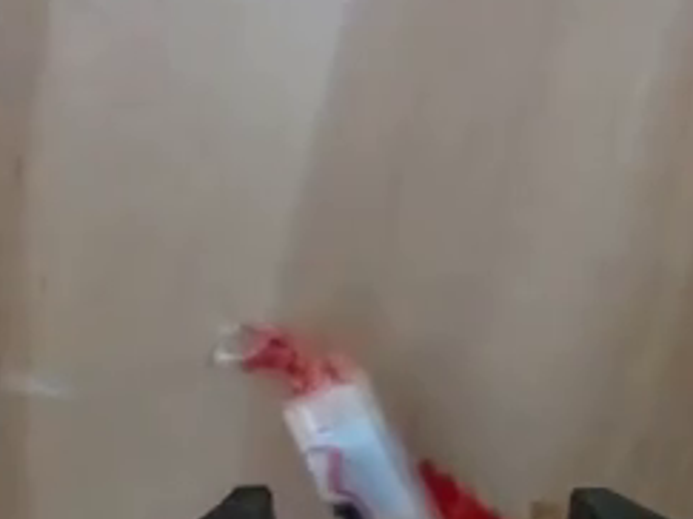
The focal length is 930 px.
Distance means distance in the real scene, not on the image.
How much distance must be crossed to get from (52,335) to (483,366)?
0.191 feet

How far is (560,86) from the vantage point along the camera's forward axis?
0.129 metres

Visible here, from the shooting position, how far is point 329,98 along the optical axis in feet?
0.407

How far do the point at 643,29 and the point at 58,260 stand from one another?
0.084m

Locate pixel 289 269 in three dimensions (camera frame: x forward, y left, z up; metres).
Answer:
(0.124, 0.008, -0.002)

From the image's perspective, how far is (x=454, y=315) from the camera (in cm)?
12.8

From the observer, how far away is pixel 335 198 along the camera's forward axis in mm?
125

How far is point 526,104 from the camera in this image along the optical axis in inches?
5.05

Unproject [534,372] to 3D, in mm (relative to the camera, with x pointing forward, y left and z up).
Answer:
(130, -27, -16)

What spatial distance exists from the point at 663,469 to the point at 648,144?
4.7 cm

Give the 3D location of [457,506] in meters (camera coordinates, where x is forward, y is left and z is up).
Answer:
(0.124, -0.015, -0.034)

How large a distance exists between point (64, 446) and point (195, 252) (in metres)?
0.031

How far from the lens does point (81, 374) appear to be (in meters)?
0.120

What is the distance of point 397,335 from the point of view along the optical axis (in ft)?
0.415

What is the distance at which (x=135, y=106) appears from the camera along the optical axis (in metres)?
0.120

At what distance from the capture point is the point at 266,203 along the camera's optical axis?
0.405 ft

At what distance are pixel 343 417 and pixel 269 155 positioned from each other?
36mm
